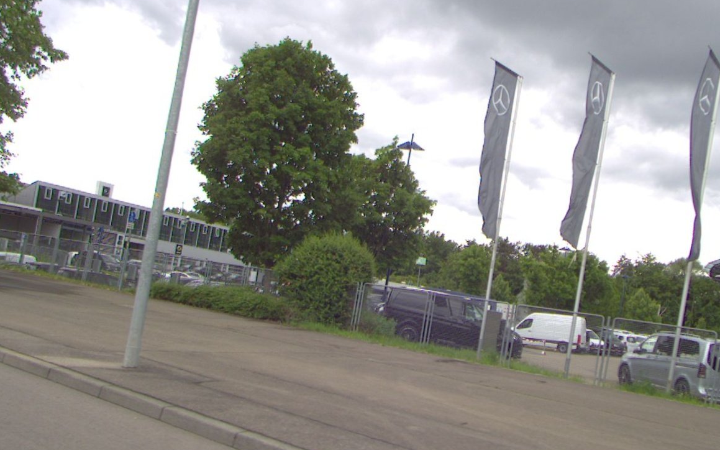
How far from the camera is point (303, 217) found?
2250cm

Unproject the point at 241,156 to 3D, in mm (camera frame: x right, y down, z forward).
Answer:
(-3820, -2117, 20910)

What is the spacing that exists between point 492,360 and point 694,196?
6.22 meters

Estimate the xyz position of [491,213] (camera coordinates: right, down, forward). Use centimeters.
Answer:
(362, -31, 1665)

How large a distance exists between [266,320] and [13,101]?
16.0 meters

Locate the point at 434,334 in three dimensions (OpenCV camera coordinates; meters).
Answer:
(2.12, 2.98, 17.01)

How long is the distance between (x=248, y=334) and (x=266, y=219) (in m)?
9.47

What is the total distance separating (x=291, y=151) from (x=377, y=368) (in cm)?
1180

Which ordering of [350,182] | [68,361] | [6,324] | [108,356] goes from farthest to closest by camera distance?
[350,182] > [6,324] > [108,356] > [68,361]

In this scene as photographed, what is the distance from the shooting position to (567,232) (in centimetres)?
1443

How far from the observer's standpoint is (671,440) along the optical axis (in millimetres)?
7392

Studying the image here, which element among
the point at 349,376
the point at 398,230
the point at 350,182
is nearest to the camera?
the point at 349,376

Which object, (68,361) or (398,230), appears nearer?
(68,361)

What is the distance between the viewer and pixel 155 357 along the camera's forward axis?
8680 millimetres

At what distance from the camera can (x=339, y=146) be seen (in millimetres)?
22851

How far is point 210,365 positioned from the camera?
337 inches

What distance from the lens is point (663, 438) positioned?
751cm

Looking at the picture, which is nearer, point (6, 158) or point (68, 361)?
point (68, 361)

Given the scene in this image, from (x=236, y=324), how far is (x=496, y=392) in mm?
8667

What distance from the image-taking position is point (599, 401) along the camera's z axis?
10626 mm

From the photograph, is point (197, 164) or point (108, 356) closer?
point (108, 356)

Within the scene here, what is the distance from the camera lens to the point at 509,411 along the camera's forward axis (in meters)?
7.97

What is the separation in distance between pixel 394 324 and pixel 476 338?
3134mm
